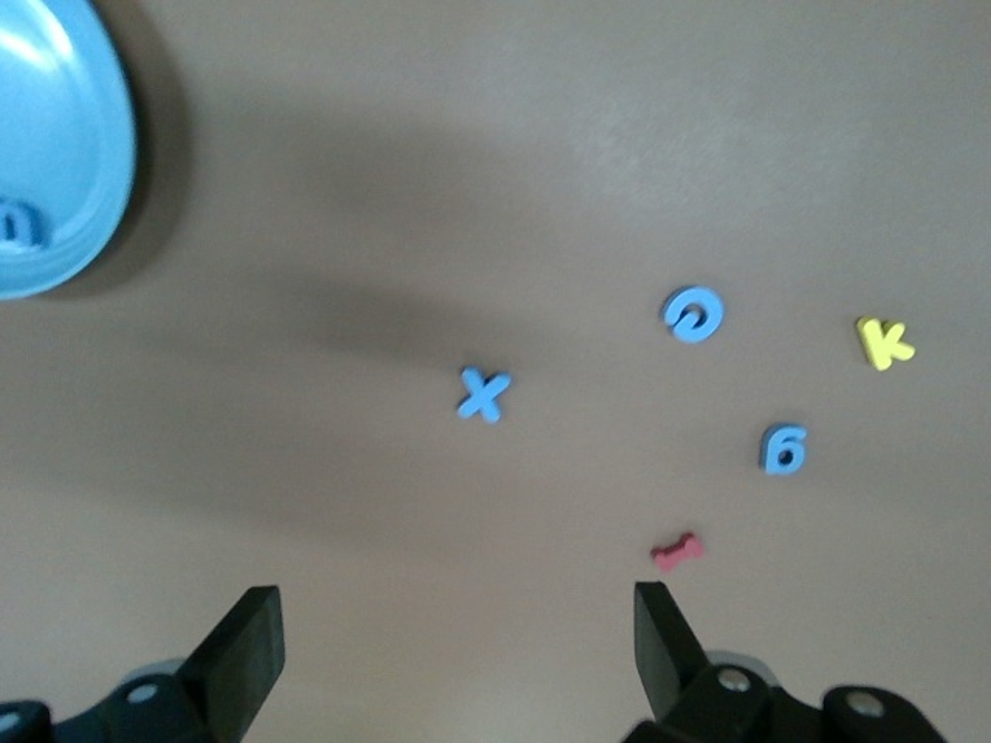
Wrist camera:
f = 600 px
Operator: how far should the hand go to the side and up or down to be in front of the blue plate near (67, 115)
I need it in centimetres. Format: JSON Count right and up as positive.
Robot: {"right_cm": -21.7, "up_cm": 17.8}
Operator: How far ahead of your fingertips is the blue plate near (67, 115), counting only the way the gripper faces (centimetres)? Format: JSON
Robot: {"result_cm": 17.5}
